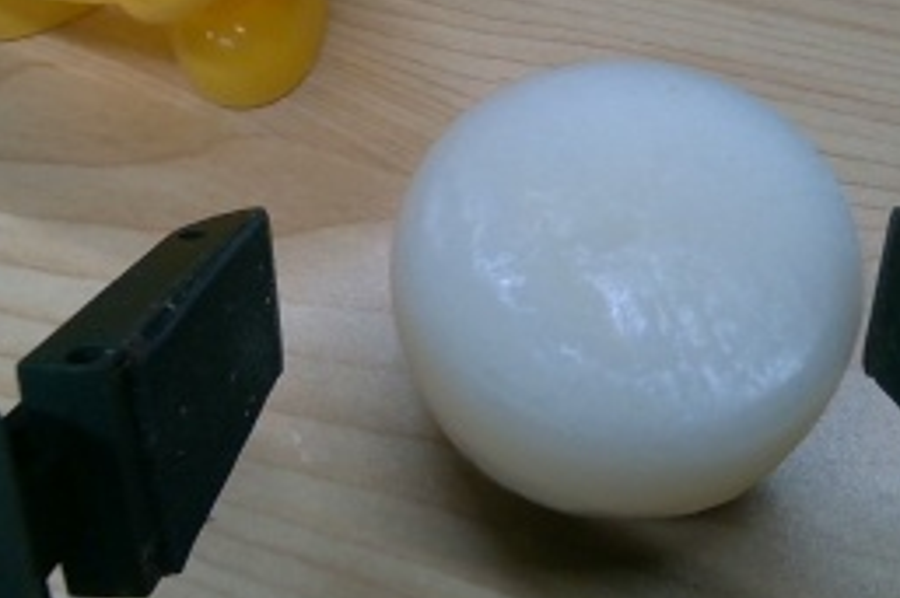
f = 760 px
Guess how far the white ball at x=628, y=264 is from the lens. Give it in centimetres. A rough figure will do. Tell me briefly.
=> The white ball at x=628, y=264 is at a depth of 10 cm.
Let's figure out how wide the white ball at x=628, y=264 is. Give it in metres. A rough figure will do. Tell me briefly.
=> The estimated width of the white ball at x=628, y=264 is 0.06 m.
